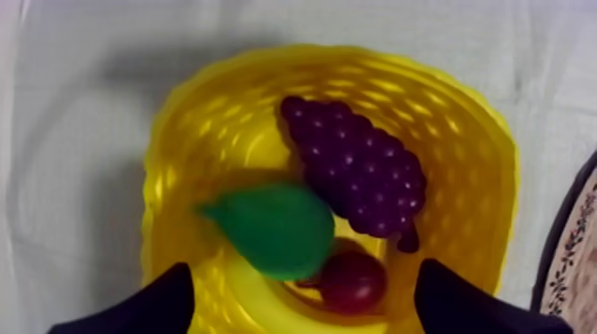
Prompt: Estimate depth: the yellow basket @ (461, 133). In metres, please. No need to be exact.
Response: roughly 0.19 meters

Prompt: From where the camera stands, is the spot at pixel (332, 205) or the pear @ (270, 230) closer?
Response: the pear @ (270, 230)

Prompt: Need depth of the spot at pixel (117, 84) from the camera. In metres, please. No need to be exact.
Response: roughly 0.28 meters

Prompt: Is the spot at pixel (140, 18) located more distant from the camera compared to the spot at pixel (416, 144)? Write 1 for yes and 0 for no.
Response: 1

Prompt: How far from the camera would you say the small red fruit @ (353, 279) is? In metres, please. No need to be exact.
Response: roughly 0.24 meters

